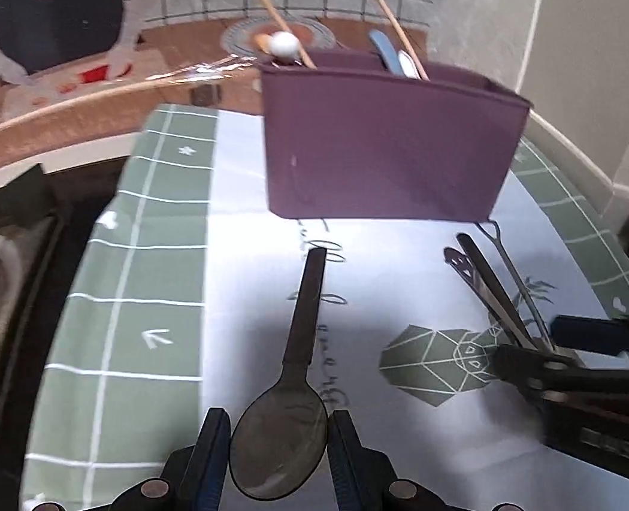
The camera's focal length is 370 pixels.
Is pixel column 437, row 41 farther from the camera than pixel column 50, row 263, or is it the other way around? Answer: pixel column 437, row 41
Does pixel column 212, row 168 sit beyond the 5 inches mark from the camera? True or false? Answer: true
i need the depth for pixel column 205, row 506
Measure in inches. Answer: 2.6
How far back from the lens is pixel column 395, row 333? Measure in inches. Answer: 7.8
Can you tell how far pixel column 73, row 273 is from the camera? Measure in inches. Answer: 8.0
